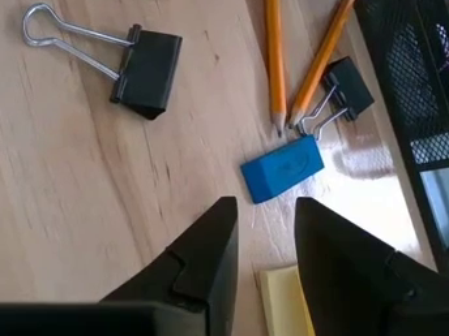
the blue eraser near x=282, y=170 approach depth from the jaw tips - 8.7 cm
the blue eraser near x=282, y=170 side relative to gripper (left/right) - right
